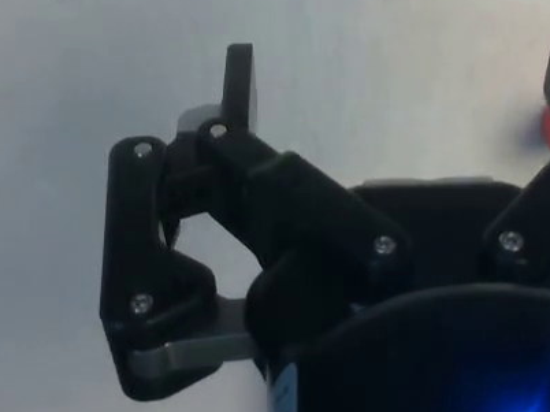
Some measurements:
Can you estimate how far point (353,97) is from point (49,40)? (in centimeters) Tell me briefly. Roughly 13.7 cm in a straight line.
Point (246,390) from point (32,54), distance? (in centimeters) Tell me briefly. Somewhere around 22.7 cm.
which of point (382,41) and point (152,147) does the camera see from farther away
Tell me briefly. I think point (382,41).
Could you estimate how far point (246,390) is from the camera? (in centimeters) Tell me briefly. Its depth is about 48.3 cm.
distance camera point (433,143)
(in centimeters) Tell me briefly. Around 39.1 cm.
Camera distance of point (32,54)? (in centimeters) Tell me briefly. I'd estimate 36.8 cm.
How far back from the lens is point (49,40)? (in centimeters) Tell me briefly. Its depth is about 36.4 cm.
